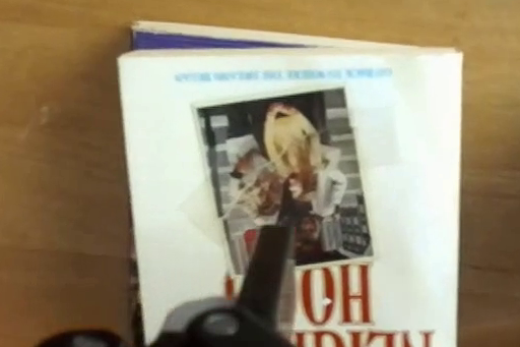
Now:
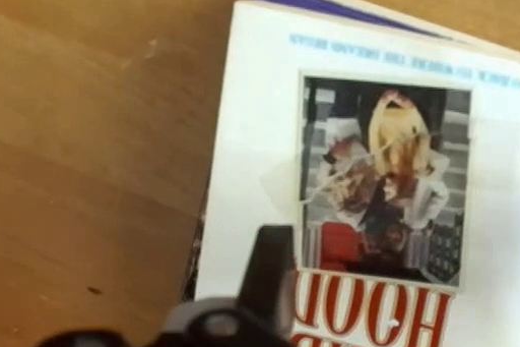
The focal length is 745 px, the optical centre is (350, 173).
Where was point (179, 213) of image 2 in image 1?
[108, 258]
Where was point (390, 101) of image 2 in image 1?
[277, 112]
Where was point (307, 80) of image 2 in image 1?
[200, 111]
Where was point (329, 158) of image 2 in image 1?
[236, 174]
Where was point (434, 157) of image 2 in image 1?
[326, 151]
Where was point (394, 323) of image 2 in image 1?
[327, 301]
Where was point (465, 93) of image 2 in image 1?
[339, 90]
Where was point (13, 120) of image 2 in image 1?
out of view
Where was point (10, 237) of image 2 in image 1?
out of view
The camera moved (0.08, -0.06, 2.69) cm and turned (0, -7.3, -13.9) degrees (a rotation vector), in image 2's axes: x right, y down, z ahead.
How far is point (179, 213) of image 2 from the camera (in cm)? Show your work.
Same point in image 1: (108, 258)
Lens distortion: small
With the camera's turn undone = (108, 258) rotated by (0, 7.3, 13.9) degrees = (196, 208)
Shift in x = 196 − 179 = 17 px
Pixels from centre = 196 − 350 = -154 px
Depth = (focal length × move right − pixels from centre × move ahead) / shift = (745 × 0.08 − (-154) × 2.69) / 17 = (59.6 − (-414.26)) / 17 = 473.86 / 17 = 27.9 cm
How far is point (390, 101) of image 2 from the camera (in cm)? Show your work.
Same point in image 1: (277, 112)
Lens distortion: small
With the camera's turn undone = (277, 112) rotated by (0, 7.3, 13.9) degrees = (388, 108)
Shift in y = 108 − 101 = 7 px, too small to triangulate
Depth by eye ≈ 20.5 cm
